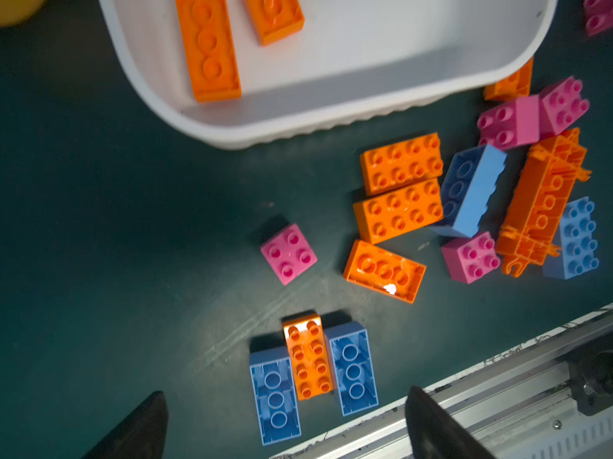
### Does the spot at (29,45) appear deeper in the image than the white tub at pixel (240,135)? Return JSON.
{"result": true}

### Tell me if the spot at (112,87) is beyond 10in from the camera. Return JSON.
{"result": false}

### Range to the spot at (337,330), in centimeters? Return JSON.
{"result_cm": 20.9}

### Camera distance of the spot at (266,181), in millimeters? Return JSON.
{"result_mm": 201}

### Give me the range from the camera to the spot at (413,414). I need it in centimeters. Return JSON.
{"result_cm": 8.3}

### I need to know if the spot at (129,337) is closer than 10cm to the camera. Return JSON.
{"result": false}

